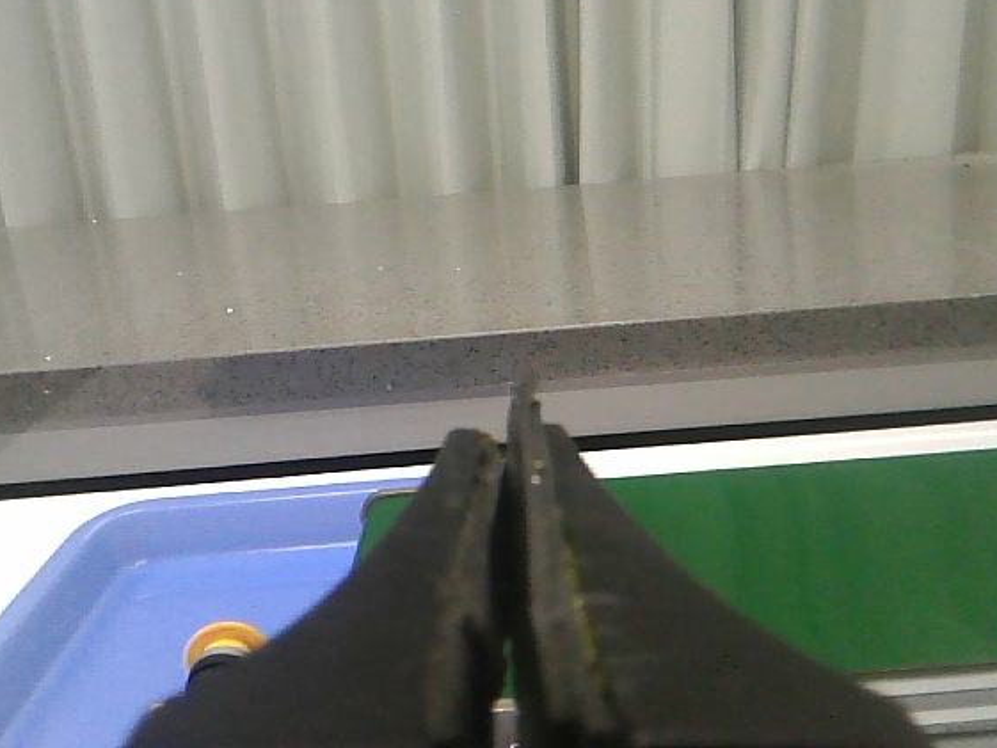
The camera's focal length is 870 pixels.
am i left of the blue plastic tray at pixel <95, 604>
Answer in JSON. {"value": false}
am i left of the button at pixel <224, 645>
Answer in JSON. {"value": false}
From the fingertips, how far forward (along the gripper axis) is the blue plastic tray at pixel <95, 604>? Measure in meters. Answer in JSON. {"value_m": 0.291}
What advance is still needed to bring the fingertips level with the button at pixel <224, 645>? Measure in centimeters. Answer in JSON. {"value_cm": 21.1}
